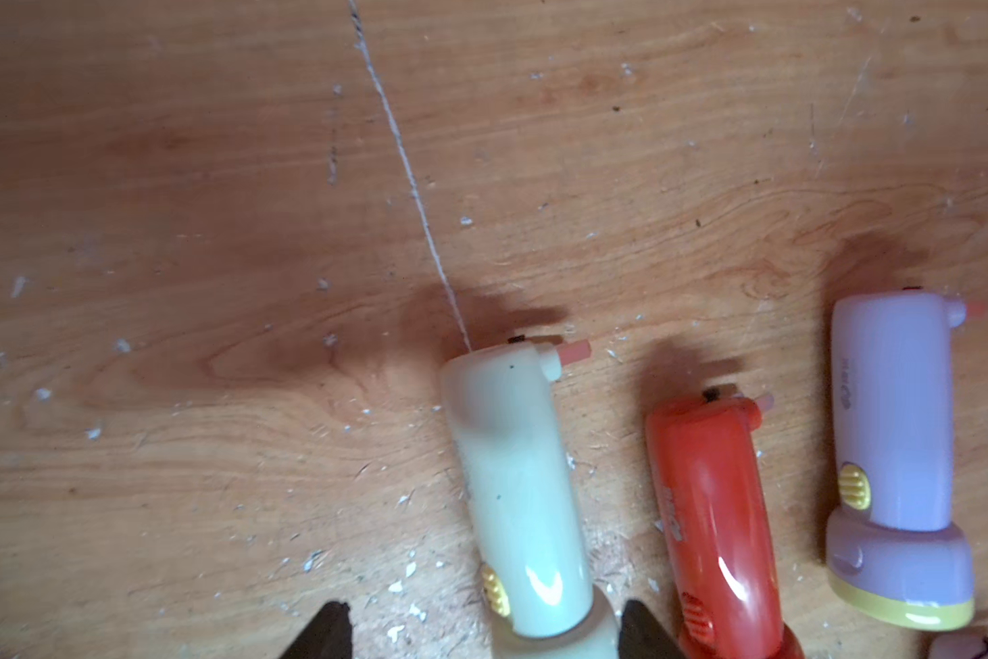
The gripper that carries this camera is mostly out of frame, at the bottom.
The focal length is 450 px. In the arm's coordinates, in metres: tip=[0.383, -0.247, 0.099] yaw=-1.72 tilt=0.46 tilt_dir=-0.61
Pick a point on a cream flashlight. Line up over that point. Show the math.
Cream flashlight: at (519, 493)
Going straight down, the gripper lands at: (435, 495)
Offset right in the picture ≈ 0.023 m
Offset up in the picture ≈ 0.010 m
Picture right, in the arm's axes = (cos(yaw), sin(yaw)) = (cos(-1.72), sin(-1.72)) = (-0.149, -0.989)
Picture up, in the arm's axes = (-sin(yaw), cos(yaw)) = (0.989, -0.149)
Move = offset right × picture right + offset up × picture up = 0.023 × (-0.149, -0.989) + 0.010 × (0.989, -0.149) = (0.006, -0.024) m
New position = tip + move = (0.383, -0.247) + (0.006, -0.024) = (0.389, -0.271) m
Distance to move = √(0.006² + (-0.024)²) = 0.025 m
Already lined up (within 0.02 m)? 0.025 ≥ 0.02, so no
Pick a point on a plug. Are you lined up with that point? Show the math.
Plug: at (572, 351)
Going straight down, the gripper lands at: (435, 495)
Offset right in the picture ≈ 0.050 m
Offset up in the picture ≈ 0.052 m
Picture right, in the arm's axes = (cos(yaw), sin(yaw)) = (cos(-1.72), sin(-1.72)) = (-0.149, -0.989)
Picture up, in the arm's axes = (-sin(yaw), cos(yaw)) = (0.989, -0.149)
Move = offset right × picture right + offset up × picture up = 0.050 × (-0.149, -0.989) + 0.052 × (0.989, -0.149) = (0.044, -0.057) m
New position = tip + move = (0.383, -0.247) + (0.044, -0.057) = (0.427, -0.304) m
Distance to move = √(0.044² + (-0.057)²) = 0.072 m
Lined up (within 0.02 m)? 0.072 ≥ 0.02, so no
